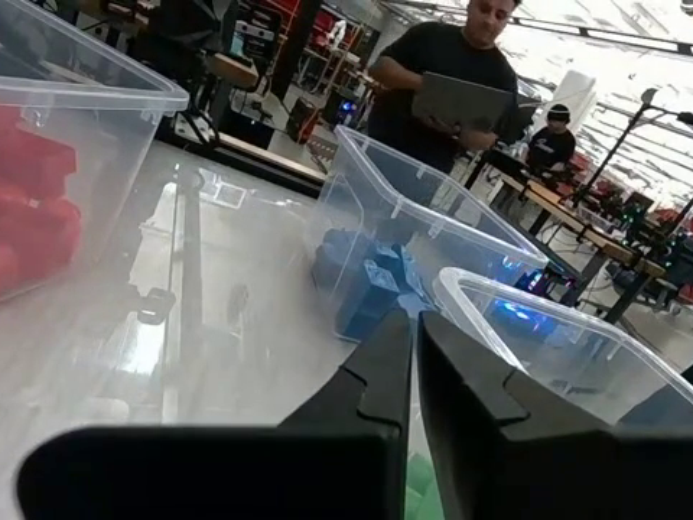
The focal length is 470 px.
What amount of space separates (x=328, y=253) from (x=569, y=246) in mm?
3410

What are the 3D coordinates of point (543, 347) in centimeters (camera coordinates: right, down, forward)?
(13.1, 5.8, 30.5)

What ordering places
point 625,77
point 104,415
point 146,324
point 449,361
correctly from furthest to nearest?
point 625,77, point 146,324, point 104,415, point 449,361

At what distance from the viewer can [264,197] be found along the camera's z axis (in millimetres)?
670

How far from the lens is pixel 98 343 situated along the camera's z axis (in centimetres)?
30.1

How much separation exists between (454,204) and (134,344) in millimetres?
420

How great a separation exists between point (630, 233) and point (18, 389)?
381.9 cm

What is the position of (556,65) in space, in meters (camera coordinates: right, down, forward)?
(2.091, -1.930, 4.578)

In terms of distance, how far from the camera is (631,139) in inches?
160.81

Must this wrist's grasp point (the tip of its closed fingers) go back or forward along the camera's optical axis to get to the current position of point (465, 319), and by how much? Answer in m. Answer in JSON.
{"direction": "forward", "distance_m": 0.105}

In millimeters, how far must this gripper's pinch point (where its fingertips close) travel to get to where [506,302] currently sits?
184

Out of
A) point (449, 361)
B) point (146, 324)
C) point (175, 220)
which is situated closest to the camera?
point (449, 361)

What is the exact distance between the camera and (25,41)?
1.230ft

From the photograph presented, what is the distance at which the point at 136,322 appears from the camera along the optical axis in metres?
0.33

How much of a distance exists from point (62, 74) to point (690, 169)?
461.8cm

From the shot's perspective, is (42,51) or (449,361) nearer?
(449,361)

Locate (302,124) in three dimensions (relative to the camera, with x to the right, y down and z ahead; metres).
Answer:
(-0.423, -1.306, 4.568)

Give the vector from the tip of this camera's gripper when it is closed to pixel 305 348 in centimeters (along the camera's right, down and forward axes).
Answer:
(-4.9, 5.6, 29.1)

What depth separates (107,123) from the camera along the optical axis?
28.9 centimetres

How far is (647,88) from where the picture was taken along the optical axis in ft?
13.44

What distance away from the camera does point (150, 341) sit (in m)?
0.32

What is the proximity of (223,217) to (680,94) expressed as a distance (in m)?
4.75

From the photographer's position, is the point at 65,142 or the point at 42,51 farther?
the point at 42,51

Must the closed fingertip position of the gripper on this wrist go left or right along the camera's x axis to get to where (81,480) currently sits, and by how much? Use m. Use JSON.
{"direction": "left", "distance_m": 0.034}

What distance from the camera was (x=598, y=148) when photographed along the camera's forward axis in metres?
4.34

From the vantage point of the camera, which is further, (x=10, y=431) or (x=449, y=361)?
(x=10, y=431)

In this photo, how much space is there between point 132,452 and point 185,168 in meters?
0.63
